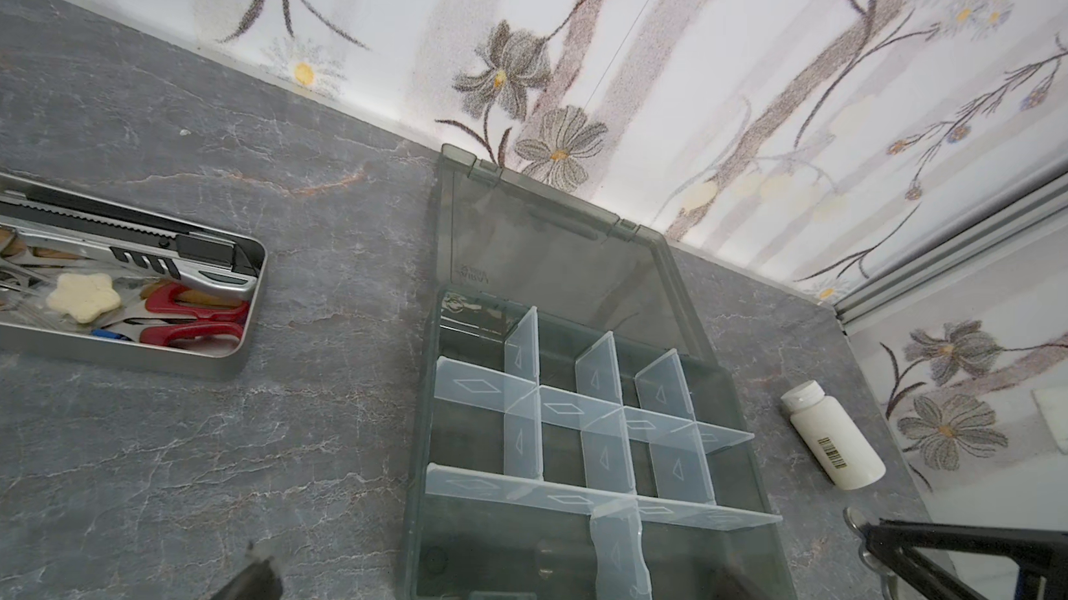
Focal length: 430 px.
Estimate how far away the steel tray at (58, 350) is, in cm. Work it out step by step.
True span ≈ 9.5 cm
Edges: (39, 355), (64, 190)
Span in the image = √((64 − 39)² + (355 − 190)²) = 167 px
Depth = focal length × true span ÷ span in the image = 430 × 9.5 ÷ 167 = 24.5 cm
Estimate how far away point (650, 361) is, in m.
0.400
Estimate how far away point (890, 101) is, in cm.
48.3
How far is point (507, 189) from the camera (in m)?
0.465
